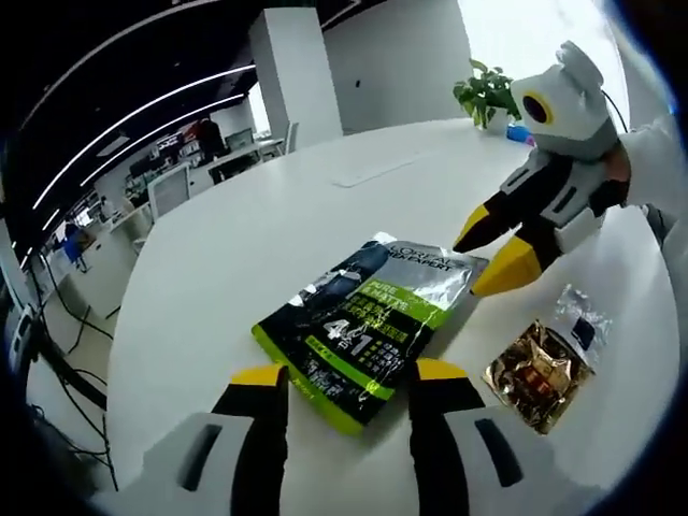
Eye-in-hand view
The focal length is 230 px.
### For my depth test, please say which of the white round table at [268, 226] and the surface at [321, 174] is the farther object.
The surface at [321, 174]

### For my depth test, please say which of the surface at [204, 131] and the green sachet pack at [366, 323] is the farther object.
The surface at [204, 131]

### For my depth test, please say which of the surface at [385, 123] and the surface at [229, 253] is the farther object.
The surface at [385, 123]

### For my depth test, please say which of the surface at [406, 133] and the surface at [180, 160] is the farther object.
The surface at [180, 160]

